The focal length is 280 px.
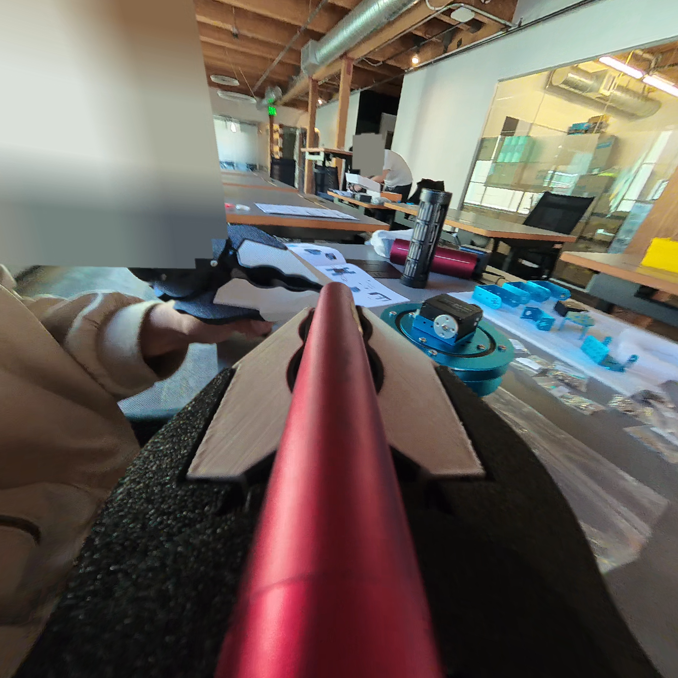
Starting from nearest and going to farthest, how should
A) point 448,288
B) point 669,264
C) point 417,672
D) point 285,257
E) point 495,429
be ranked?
point 417,672 < point 495,429 < point 285,257 < point 448,288 < point 669,264

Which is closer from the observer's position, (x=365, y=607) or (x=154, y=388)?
(x=365, y=607)

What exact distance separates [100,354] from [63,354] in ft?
0.086

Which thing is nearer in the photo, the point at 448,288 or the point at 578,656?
the point at 578,656

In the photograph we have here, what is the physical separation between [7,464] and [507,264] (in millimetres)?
2144

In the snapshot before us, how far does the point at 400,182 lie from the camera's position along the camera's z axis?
10.660 ft

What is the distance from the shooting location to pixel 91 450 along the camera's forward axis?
25.7 centimetres

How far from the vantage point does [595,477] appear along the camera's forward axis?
0.758 ft

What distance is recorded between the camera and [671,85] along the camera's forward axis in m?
2.996

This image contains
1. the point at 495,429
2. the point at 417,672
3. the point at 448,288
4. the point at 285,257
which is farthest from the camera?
the point at 448,288

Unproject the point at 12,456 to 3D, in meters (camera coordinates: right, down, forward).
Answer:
(-0.218, 0.078, 0.190)

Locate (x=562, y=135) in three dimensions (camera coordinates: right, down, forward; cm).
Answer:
(295.6, -268.5, 375.9)

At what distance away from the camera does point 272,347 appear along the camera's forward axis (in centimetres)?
10.3

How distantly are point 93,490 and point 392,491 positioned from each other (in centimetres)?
32.5

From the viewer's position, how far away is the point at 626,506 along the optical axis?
21.2cm

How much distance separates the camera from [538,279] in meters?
2.301

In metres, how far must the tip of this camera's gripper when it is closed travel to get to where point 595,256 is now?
1.525

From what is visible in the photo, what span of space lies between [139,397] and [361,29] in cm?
580.1

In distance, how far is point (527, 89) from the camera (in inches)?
159.29

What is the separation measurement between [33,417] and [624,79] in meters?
5.516

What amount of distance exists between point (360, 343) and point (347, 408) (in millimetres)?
35

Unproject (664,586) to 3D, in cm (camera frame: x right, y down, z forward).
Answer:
(19.4, 14.8, 17.0)

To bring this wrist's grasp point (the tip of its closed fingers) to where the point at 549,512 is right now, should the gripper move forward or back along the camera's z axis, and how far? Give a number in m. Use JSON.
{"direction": "back", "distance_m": 0.096}

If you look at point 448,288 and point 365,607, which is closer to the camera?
point 365,607

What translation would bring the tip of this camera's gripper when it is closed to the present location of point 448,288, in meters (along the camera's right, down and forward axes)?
(0.238, -0.093, 0.462)

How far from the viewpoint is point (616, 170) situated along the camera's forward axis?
3.298 m

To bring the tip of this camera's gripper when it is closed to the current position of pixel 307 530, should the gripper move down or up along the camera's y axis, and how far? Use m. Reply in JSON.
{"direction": "down", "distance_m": 0.043}
